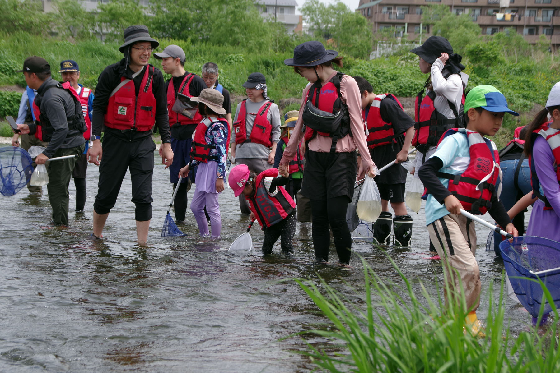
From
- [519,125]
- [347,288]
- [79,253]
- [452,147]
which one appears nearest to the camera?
[452,147]

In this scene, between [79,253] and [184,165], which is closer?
[79,253]

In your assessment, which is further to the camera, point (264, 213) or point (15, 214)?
point (15, 214)

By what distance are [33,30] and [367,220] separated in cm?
4677

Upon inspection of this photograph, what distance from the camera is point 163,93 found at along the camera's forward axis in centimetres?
575

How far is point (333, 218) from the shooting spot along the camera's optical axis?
492 centimetres

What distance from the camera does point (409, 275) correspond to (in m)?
5.04

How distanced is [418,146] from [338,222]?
145 centimetres

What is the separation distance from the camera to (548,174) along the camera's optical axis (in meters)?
3.58

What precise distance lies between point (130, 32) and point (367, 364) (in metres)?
4.38

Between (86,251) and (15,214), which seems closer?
(86,251)

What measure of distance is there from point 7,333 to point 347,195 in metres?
2.79

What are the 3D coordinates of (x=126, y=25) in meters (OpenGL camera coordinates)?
(-13.32, 14.02, -48.62)

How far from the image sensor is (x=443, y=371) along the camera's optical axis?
202 centimetres

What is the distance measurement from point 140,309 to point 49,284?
101cm

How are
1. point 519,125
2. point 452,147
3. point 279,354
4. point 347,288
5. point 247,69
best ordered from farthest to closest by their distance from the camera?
point 247,69 > point 519,125 > point 347,288 > point 452,147 > point 279,354

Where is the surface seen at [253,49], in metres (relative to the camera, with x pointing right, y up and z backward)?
(-2.01, 10.46, -42.78)

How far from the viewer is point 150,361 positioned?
299 cm

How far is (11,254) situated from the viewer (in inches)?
208

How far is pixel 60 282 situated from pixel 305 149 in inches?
93.3

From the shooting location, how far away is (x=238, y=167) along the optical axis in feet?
18.4

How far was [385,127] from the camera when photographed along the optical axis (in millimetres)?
6270

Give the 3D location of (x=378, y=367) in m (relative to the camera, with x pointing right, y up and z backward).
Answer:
(0.39, -0.72, -2.22)
